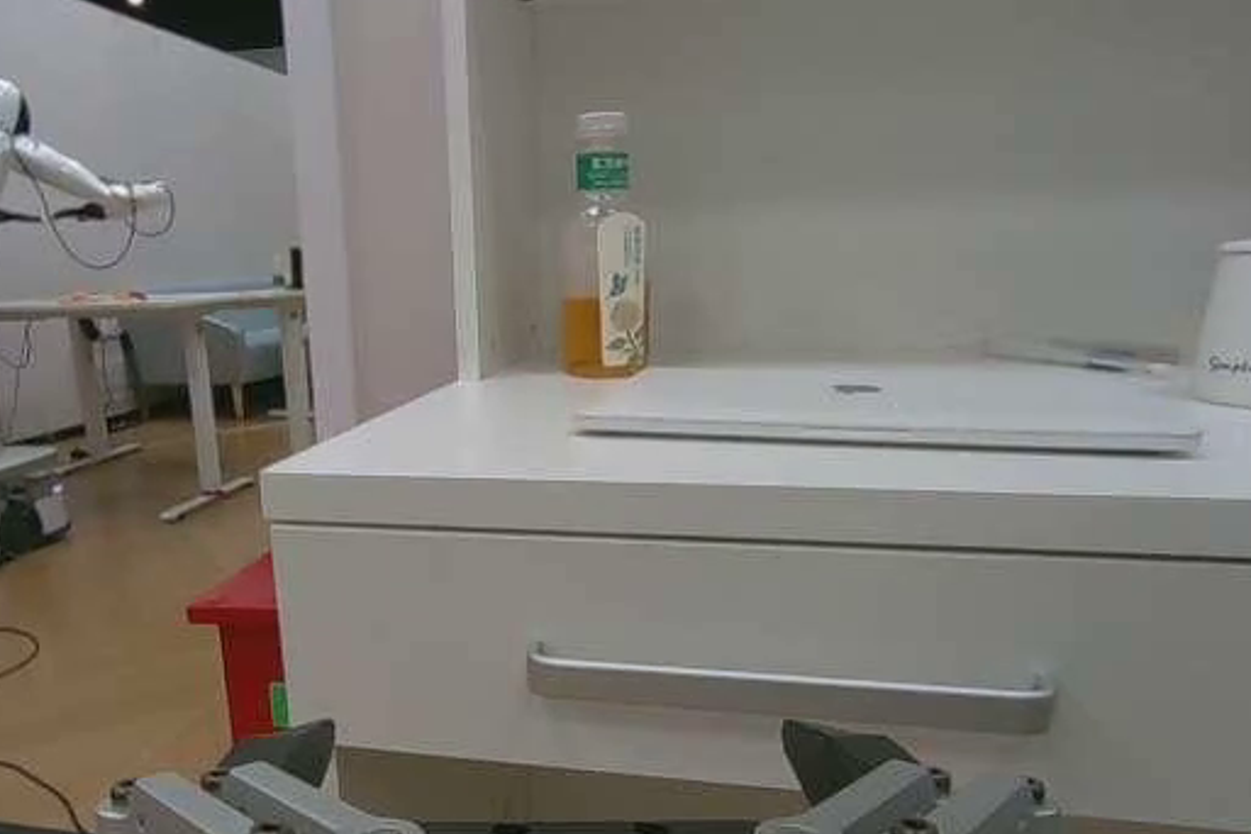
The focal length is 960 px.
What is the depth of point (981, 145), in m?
0.803
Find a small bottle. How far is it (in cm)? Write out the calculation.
Position in the image: (601, 247)
Edge pixels: (564, 245), (645, 245)
Apparent span = 645 − 564 = 81 px
Real span ≈ 5.9 cm
Depth = focal length × real span ÷ apparent span = 960 × 5.9 ÷ 81 = 69.9 cm
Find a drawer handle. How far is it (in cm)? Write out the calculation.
Position in the image: (559, 676)
Edge pixels: (527, 673), (1052, 707)
Apparent span = √((1052 − 527)² + (707 − 673)²) = 526 px
Real span ≈ 20.4 cm
Depth = focal length × real span ÷ apparent span = 960 × 20.4 ÷ 526 = 37.2 cm
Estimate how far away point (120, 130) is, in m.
4.541
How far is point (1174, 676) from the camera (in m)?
0.369
